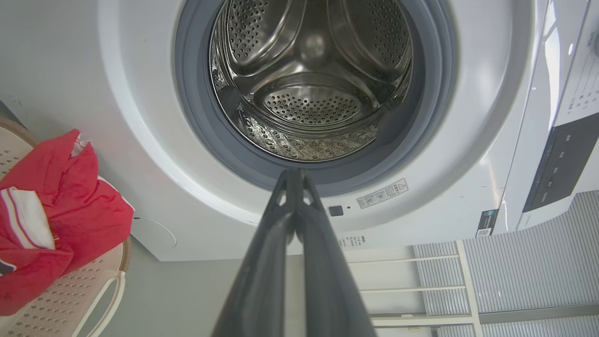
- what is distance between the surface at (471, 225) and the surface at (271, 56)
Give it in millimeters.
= 598
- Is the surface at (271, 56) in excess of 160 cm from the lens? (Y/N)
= N
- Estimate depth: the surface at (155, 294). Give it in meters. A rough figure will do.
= 0.57
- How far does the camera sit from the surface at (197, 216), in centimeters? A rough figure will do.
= 43
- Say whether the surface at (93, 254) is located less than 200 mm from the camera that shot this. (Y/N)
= N
